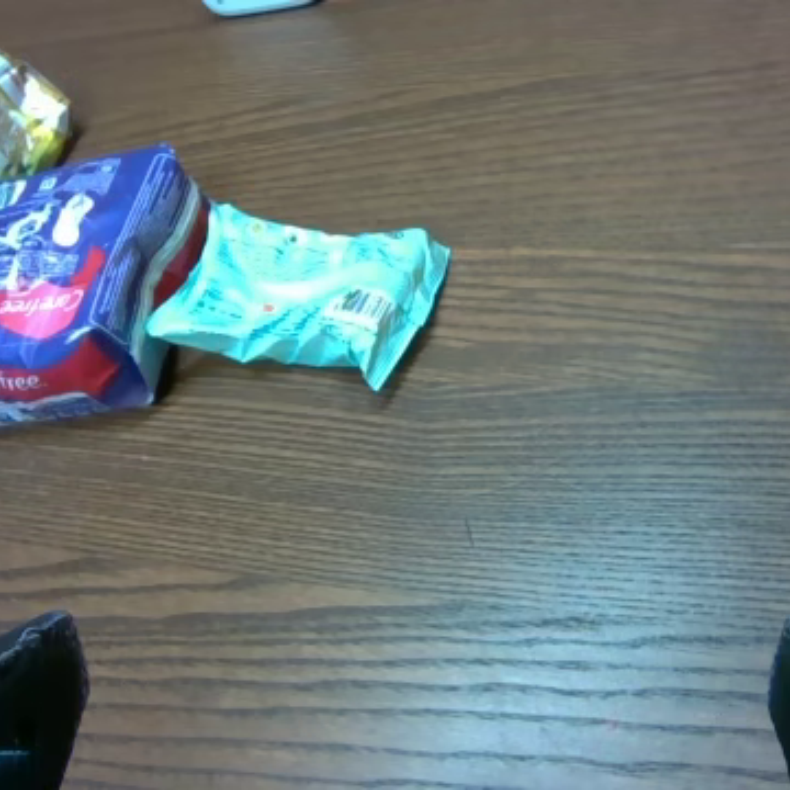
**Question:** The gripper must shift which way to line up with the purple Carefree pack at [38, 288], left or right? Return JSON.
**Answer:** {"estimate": "left"}

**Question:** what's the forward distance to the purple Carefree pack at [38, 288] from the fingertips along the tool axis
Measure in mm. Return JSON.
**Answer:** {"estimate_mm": 221}

